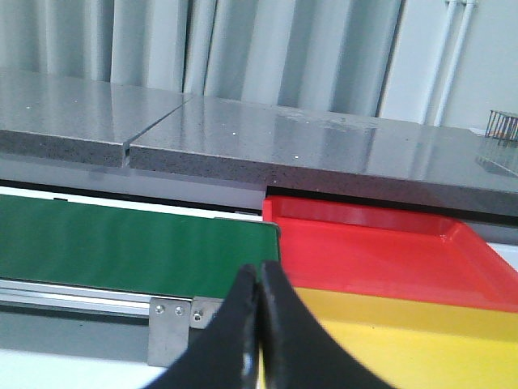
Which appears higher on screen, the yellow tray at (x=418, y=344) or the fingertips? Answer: the fingertips
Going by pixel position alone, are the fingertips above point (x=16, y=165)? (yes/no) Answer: no
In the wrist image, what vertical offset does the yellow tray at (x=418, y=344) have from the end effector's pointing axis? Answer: 0.221 m down
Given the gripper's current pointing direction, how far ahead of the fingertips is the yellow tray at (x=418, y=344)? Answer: 0.225 m
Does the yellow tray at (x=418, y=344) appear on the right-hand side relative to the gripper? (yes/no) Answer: yes
